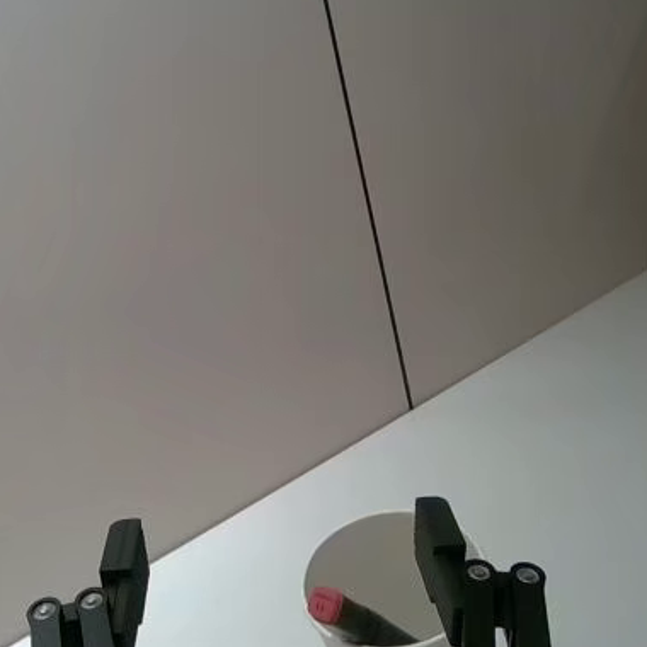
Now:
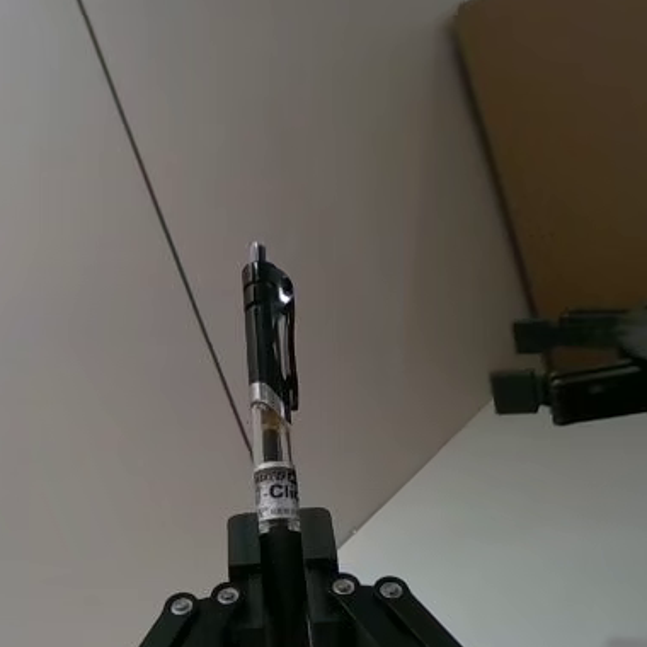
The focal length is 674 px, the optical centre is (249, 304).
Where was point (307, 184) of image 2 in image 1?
[466, 16]
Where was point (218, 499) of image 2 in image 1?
[316, 347]
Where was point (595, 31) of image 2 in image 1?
out of view
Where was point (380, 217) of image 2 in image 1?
[547, 63]
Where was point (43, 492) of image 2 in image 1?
[143, 316]
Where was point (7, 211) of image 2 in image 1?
[126, 20]
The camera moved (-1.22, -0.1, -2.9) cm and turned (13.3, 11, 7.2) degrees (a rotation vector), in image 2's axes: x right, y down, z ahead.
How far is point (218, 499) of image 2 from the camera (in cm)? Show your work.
In image 1: (316, 347)
Lens distortion: small
Corrected for the turn = (316, 347) rotated by (-13.3, -11, -7.2) degrees = (201, 508)
Parallax in x = 201 - 218 = -17 px
Pixels from centre = 201 - 249 = -48 px
Depth = (focal length × move right - pixels from centre × move ahead) / parallax = (674 × (-1.22) - (-48) × (-2.9)) / (-17) = (-822.28 - 139.2) / (-17) = -961.48 / (-17) = 56.6 cm
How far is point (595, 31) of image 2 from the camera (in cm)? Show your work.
In image 1: out of view, so can't triangulate
Depth by eye ≈ 80.4 cm
